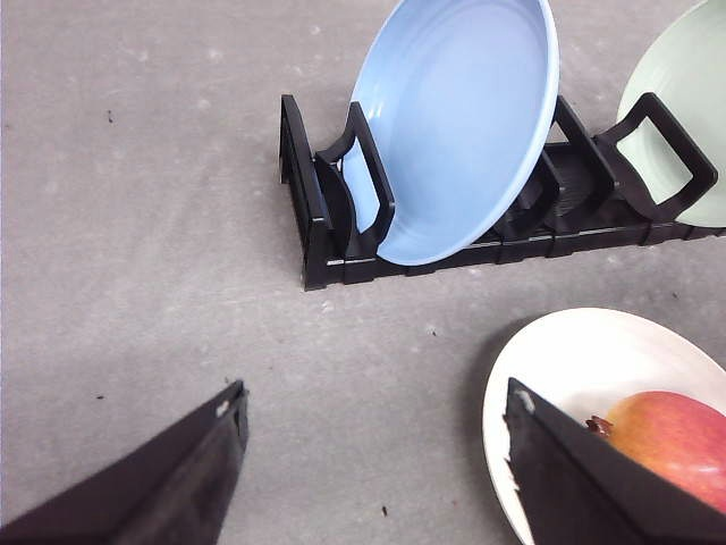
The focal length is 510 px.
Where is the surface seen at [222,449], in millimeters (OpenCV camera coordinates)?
(-31, 36, 105)

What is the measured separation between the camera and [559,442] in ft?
0.313

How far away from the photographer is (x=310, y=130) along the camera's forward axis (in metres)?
0.474

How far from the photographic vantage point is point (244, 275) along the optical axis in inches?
14.77

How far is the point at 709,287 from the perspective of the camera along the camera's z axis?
0.446 m

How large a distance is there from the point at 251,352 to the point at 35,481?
134 millimetres

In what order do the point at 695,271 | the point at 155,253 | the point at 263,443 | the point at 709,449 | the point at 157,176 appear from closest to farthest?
1. the point at 709,449
2. the point at 263,443
3. the point at 155,253
4. the point at 157,176
5. the point at 695,271

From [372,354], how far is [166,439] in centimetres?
26.6

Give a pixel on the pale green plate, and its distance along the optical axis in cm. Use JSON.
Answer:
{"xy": [691, 101], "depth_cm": 45.9}

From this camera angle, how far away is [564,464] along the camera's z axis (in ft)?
0.301

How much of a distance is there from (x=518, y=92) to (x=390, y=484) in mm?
245

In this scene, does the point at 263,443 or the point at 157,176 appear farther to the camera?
the point at 157,176

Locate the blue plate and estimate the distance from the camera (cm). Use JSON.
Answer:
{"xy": [465, 112], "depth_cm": 34.5}

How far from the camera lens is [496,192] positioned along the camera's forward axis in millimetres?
297

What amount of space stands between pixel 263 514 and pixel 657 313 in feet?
1.098

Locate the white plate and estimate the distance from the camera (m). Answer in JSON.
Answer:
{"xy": [589, 342], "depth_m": 0.381}

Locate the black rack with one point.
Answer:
[329,228]

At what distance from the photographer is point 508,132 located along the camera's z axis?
0.306 metres

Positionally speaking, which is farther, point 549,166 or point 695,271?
point 695,271

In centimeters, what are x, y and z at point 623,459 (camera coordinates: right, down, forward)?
(4.3, 3.3, 9.0)

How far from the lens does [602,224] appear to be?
436 millimetres
